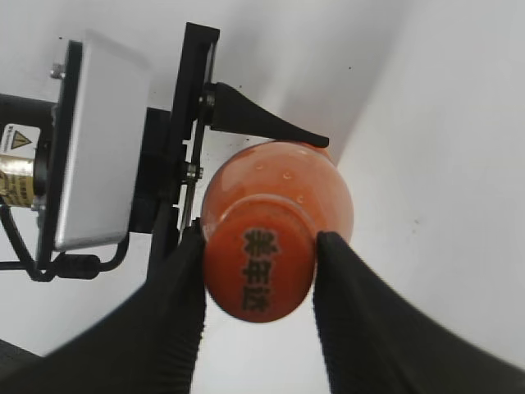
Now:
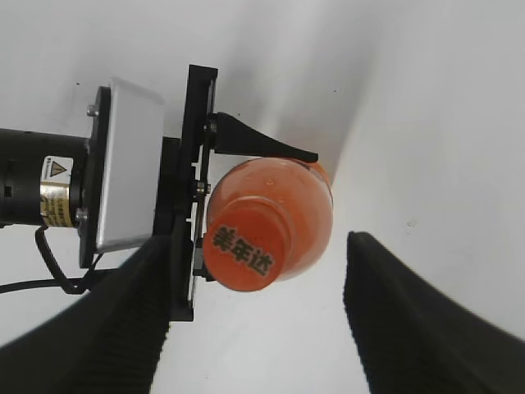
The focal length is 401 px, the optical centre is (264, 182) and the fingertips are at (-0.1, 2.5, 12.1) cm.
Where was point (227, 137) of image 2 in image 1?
[227, 113]
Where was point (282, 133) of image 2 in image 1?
[287, 110]
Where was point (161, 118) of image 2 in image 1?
[145, 86]
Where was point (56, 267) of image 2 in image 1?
[22, 247]
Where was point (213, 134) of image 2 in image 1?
[210, 108]
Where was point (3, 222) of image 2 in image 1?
out of view
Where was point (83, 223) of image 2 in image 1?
[40, 214]
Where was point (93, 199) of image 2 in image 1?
[52, 186]
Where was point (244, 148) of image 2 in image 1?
[247, 127]
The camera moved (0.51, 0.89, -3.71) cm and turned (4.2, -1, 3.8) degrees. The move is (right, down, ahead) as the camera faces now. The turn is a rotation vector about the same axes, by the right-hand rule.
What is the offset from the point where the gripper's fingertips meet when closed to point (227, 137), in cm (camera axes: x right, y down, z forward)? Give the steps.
In image 1: (227, 113)
Lens distortion: small
Without the rotation = (227, 113) rotated by (-4.2, 1, -3.8) degrees = (231, 145)
Parallax in y = 145 − 137 = 8 px, too small to triangulate
Depth by eye ≈ 26.6 cm
Right of the camera = (x − centre x) × depth ÷ focal length = (227 − 264) × 26.6 ÷ 401 = -2.5 cm
Down from the camera = (y − centre y) × depth ÷ focal length = (137 − 182) × 26.6 ÷ 401 = -3.0 cm
Offset = (right, down, depth) − fingertips = (-2.5, -3.0, 26.6) − (-0.1, 2.5, 12.1) = (-2.4, -5.5, 14.5) cm
Would the fingertips close on that exact spot? no
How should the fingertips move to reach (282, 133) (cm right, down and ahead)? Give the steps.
In image 1: (287, 110)
Lens distortion: small
Without the rotation = (287, 110) rotated by (-4.2, 1, -3.8) degrees = (290, 138)
Parallax in x = 290 − 282 = 8 px, too small to triangulate
Depth by eye ≈ 38.0 cm
Right of the camera = (x − centre x) × depth ÷ focal length = (282 − 264) × 38.0 ÷ 401 = 1.7 cm
Down from the camera = (y − centre y) × depth ÷ focal length = (133 − 182) × 38.0 ÷ 401 = -4.6 cm
Offset = (right, down, depth) − fingertips = (1.7, -4.6, 38.0) − (-0.1, 2.5, 12.1) = (1.8, -7.1, 25.9) cm
Would the fingertips close on that exact spot? no
